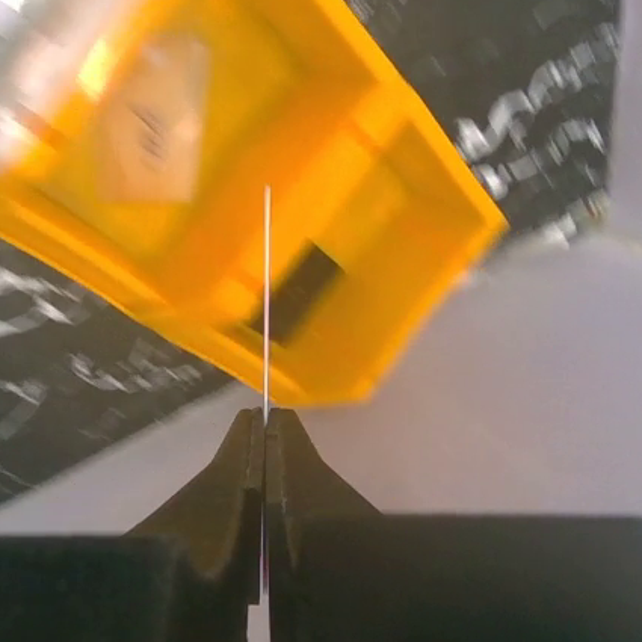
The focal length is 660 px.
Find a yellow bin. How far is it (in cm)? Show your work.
Pixel: (201, 85)
Opposite edges: (31, 26), (455, 279)
Apparent size = sqrt((455 - 31)^2 + (279 - 26)^2) = 494 px
Real size: about 26.6 cm
Depth = focal length * real size / apparent size = 660 * 26.6 / 494 = 35.5 cm
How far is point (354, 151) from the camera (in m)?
0.326
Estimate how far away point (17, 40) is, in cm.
29.4
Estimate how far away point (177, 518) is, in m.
0.081
